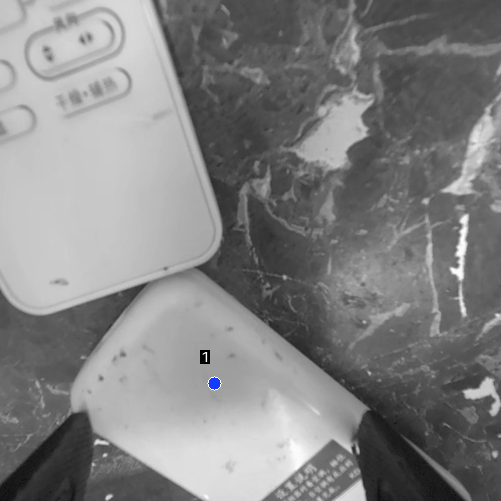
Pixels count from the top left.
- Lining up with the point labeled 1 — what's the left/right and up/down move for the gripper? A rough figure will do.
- 2 mm to the left; 18 mm up.
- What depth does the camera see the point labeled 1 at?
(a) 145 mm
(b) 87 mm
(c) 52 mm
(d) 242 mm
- (b)
